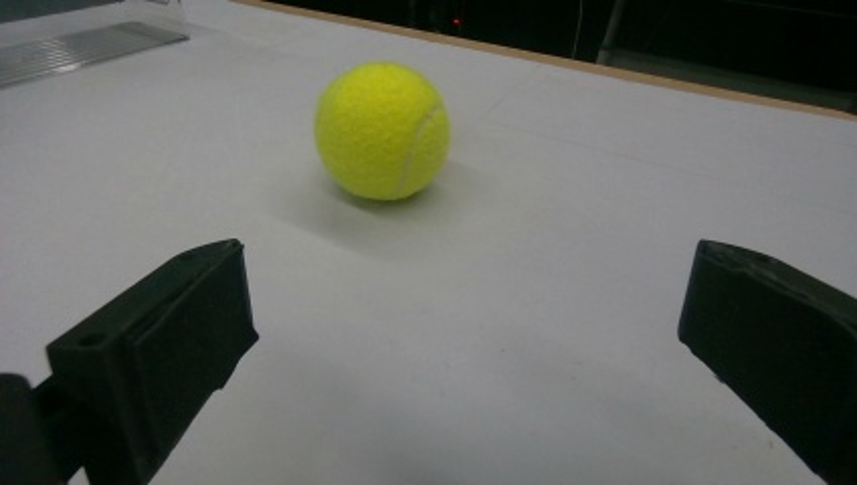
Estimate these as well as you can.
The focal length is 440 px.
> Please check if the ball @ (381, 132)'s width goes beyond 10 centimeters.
No.
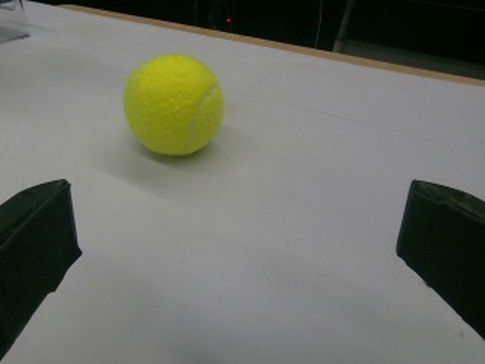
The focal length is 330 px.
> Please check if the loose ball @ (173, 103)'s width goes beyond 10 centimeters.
No.
